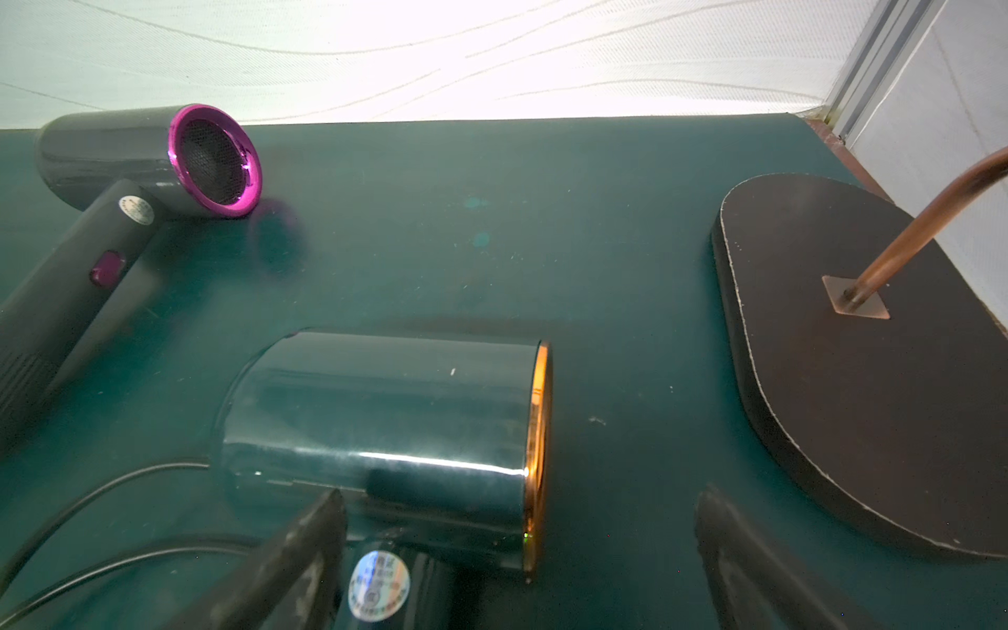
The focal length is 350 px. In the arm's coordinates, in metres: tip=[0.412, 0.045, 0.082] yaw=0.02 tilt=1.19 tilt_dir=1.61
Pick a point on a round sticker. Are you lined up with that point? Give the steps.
Round sticker: at (134, 206)
Spot straight below the gripper: (520, 521)
Offset right in the picture ~ -0.274 m
Offset up in the picture ~ 0.186 m
Picture right, in the arm's axes = (cos(yaw), sin(yaw)) = (cos(0.02), sin(0.02)) = (1.000, 0.020)
Picture up, in the arm's axes = (-sin(yaw), cos(yaw)) = (-0.020, 1.000)
Move = offset right * picture right + offset up * picture up = -0.274 * (1.000, 0.020) + 0.186 * (-0.020, 1.000) = (-0.278, 0.181) m
Target = tip + move = (0.412, 0.045) + (-0.278, 0.181) = (0.134, 0.226) m
Distance to move = sqrt((-0.278)**2 + 0.181**2) = 0.332 m
Lined up (within 0.02 m)? 0.332 >= 0.02, so no
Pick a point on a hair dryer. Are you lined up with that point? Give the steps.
Hair dryer: at (142, 167)
Spot straight below the gripper: (520, 521)
Offset right in the picture ~ -0.276 m
Offset up in the picture ~ 0.211 m
Picture right, in the arm's axes = (cos(yaw), sin(yaw)) = (cos(0.02), sin(0.02)) = (1.000, 0.020)
Picture up, in the arm's axes = (-sin(yaw), cos(yaw)) = (-0.020, 1.000)
Move = offset right * picture right + offset up * picture up = -0.276 * (1.000, 0.020) + 0.211 * (-0.020, 1.000) = (-0.280, 0.205) m
Target = tip + move = (0.412, 0.045) + (-0.280, 0.205) = (0.132, 0.250) m
Distance to move = sqrt((-0.280)**2 + 0.205**2) = 0.347 m
Lined up (within 0.02 m)? 0.347 >= 0.02, so no
